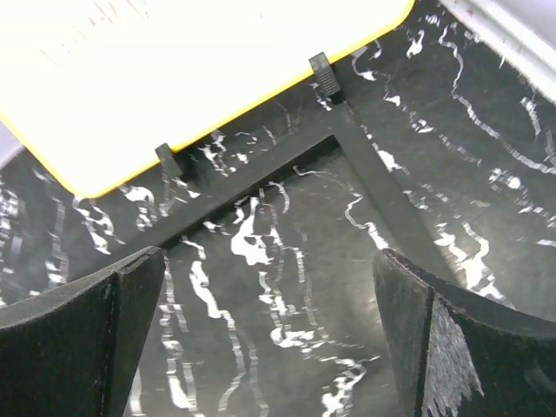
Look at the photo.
Question: What is the depth value of pixel column 317, row 102? Answer in mm. Reply in plain English.
Answer: That's 315 millimetres.

Question: What is the depth value of pixel column 431, row 217? Answer in mm. Reply in plain English.
Answer: That's 255 millimetres.

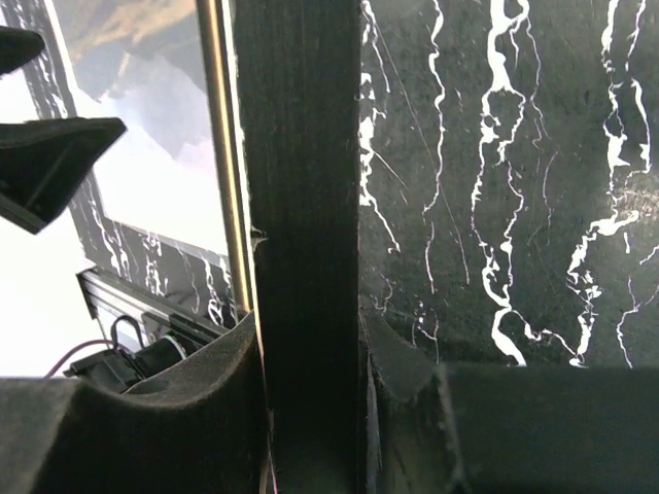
Question: What is the depth value of pixel column 274, row 108? Answer in mm. Reply in plain English.
Answer: That's 78 millimetres.

Question: What is the depth value of pixel column 304, row 374? Answer in mm. Reply in plain English.
Answer: That's 98 millimetres.

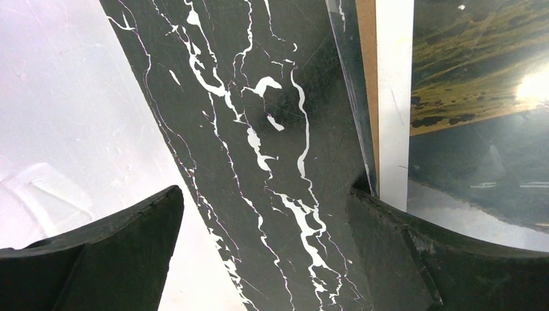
Question: What is the depth value of pixel column 368, row 279? Answer in mm. Reply in plain English.
Answer: That's 121 millimetres.

Question: What is the depth value of pixel column 493, row 240? Answer in mm. Reply in plain English.
Answer: That's 123 millimetres.

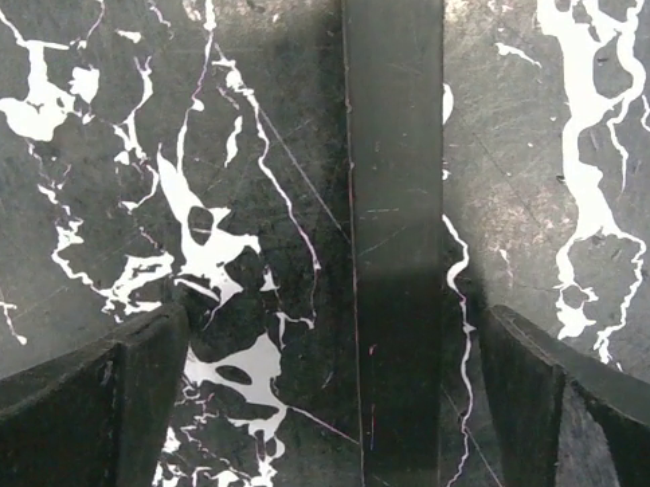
Question: What is the depth value of pixel column 435, row 350? Answer in mm. Reply in plain English.
Answer: That's 155 millimetres.

Question: What is the depth value of pixel column 10, row 120? Answer in mm. Reply in plain English.
Answer: That's 140 millimetres.

